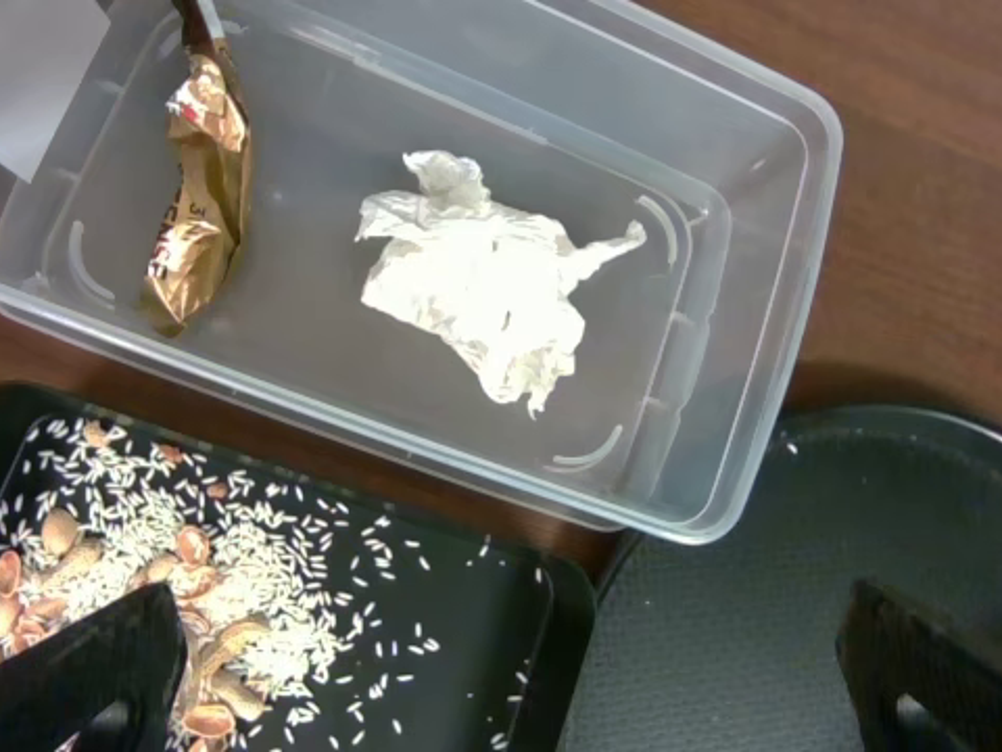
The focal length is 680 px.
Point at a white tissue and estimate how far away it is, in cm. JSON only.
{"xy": [476, 274], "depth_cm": 29.7}
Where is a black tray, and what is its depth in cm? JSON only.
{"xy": [504, 602], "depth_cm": 32.7}
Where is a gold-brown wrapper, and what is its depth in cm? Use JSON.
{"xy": [197, 247], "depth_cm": 28.9}
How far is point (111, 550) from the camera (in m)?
0.298
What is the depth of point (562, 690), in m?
0.317
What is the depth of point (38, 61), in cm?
26.8
